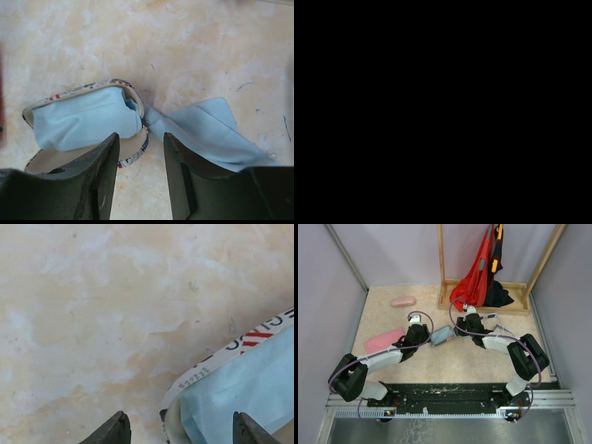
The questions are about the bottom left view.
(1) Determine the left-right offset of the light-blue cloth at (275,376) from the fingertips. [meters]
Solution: Best guess: 0.061m right.
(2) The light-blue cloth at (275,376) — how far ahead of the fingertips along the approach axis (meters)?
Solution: 0.068m in the pointing direction.
